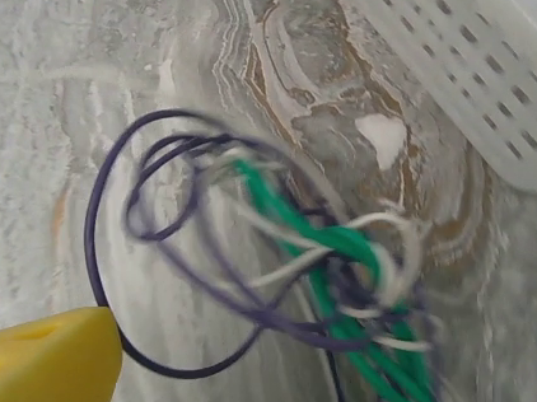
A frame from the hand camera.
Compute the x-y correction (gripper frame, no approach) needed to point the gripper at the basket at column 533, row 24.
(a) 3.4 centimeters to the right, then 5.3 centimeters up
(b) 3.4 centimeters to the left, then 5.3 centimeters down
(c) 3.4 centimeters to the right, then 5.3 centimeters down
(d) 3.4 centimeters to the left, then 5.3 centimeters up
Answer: (a)
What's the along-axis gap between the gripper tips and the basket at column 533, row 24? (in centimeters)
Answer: 1.7 centimeters.
